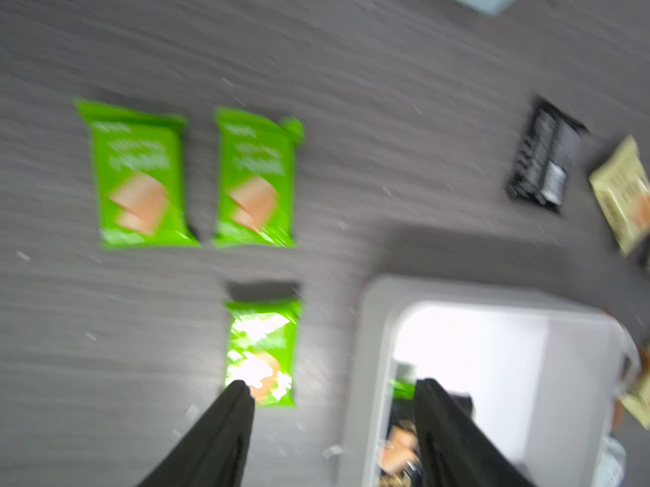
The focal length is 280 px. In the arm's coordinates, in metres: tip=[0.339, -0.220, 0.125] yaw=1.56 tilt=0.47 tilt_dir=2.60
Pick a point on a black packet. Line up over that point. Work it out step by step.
Black packet: at (551, 143)
Where the gripper would land: (287, 310)
Error right in the image ≈ 0.222 m
Error up in the image ≈ 0.118 m
Image right, in the arm's axes = (cos(yaw), sin(yaw)) = (cos(1.56), sin(1.56)) = (0.011, 1.000)
Image up, in the arm's axes = (-sin(yaw), cos(yaw)) = (-1.000, 0.011)
Move = error right × image right + error up × image up = 0.222 × (0.011, 1.000) + 0.118 × (-1.000, 0.011) = (-0.116, 0.223) m
Target = tip + move = (0.339, -0.220) + (-0.116, 0.223) = (0.223, 0.003) m
Length of the move = √((-0.116)² + 0.223²) = 0.251 m
Already lined up (within 0.02 m)? 0.251 ≥ 0.02, so no
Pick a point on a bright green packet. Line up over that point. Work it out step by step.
Bright green packet: at (264, 326)
Where the gripper would land: (287, 310)
Error right in the image ≈ -0.016 m
Error up in the image ≈ -0.008 m
Image right, in the arm's axes = (cos(yaw), sin(yaw)) = (cos(1.56), sin(1.56)) = (0.011, 1.000)
Image up, in the arm's axes = (-sin(yaw), cos(yaw)) = (-1.000, 0.011)
Move = error right × image right + error up × image up = -0.016 × (0.011, 1.000) + (-0.008) × (-1.000, 0.011) = (0.008, -0.016) m
Target = tip + move = (0.339, -0.220) + (0.008, -0.016) = (0.347, -0.236) m
Length of the move = √(0.008² + (-0.016)²) = 0.018 m
Already lined up (within 0.02 m)? 0.018 < 0.02, so yes
